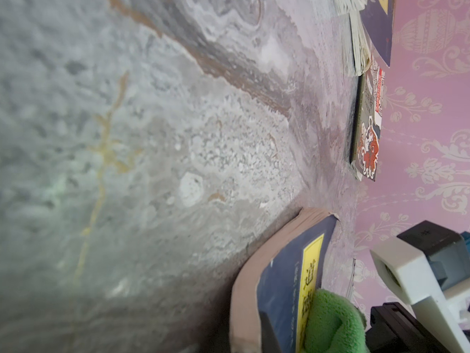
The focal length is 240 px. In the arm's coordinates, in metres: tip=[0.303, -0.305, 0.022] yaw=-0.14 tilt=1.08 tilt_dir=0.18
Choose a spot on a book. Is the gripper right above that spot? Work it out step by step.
Book: at (268, 283)
Going straight down, the gripper lands at: (228, 316)
Offset right in the picture ≈ 0.020 m
Offset up in the picture ≈ 0.006 m
Picture right, in the arm's axes = (cos(yaw), sin(yaw)) = (cos(-0.14), sin(-0.14)) = (0.990, -0.140)
Picture up, in the arm's axes = (-sin(yaw), cos(yaw)) = (0.140, 0.990)
Move = offset right × picture right + offset up × picture up = 0.020 × (0.990, -0.140) + 0.006 × (0.140, 0.990) = (0.021, 0.003) m
New position = tip + move = (0.303, -0.305) + (0.021, 0.003) = (0.324, -0.302) m
Distance to move = √(0.021² + 0.003²) = 0.021 m
Lined up (within 0.02 m)? 0.021 ≥ 0.02, so no
